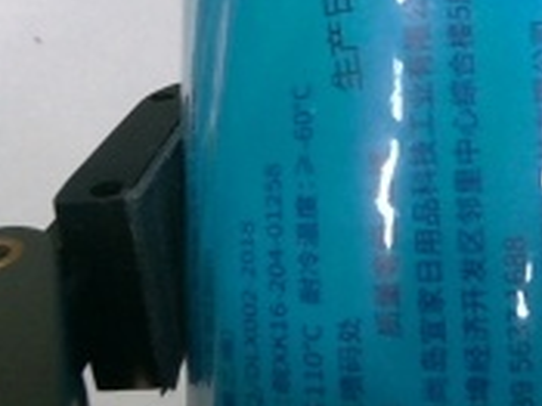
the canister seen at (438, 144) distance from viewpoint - 6.1 cm
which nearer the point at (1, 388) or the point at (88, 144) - the point at (1, 388)
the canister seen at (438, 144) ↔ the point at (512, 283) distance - 1.5 cm
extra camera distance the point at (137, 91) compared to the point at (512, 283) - 22.0 cm
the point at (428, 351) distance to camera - 6.3 cm
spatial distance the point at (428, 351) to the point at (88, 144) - 23.5 cm
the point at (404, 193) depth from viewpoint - 6.2 cm
